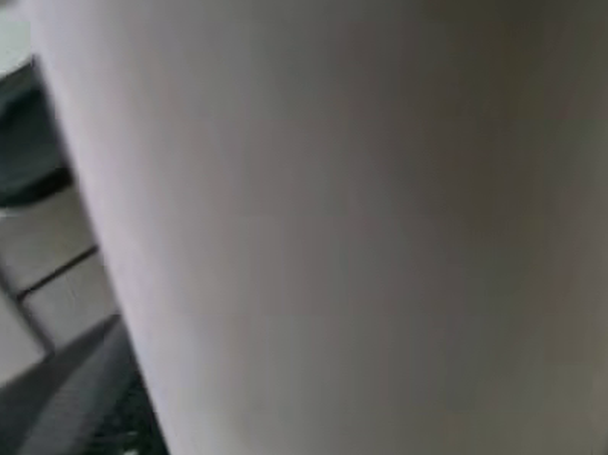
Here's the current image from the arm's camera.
Taking depth into account, what's the distance between the surface at (222, 300) and the surface at (231, 64)?

0.02 meters

Need depth of the surface at (231, 64) from the camera.

0.05 meters

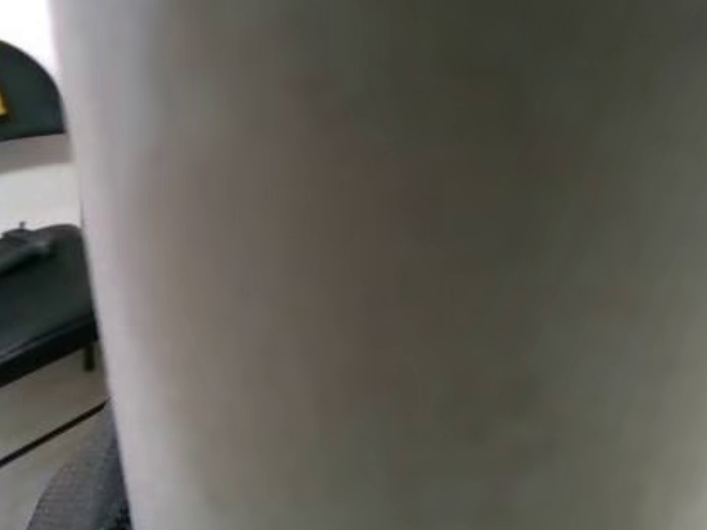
Taking depth into account, what's the distance between the surface at (24, 247) and the surface at (644, 172)?

1.07 meters

Need depth of the surface at (644, 172) from the camera.

0.05 meters

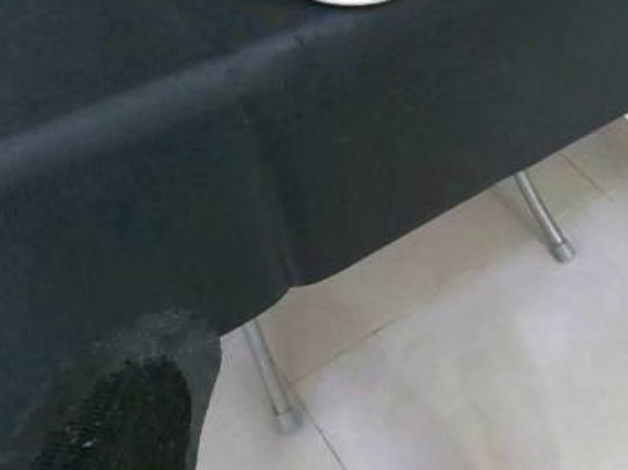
Taking depth into account, what's the distance between the surface at (353, 381) and the surface at (305, 30)?

0.74 meters

Need depth of the surface at (420, 434) from the camera.

0.85 meters

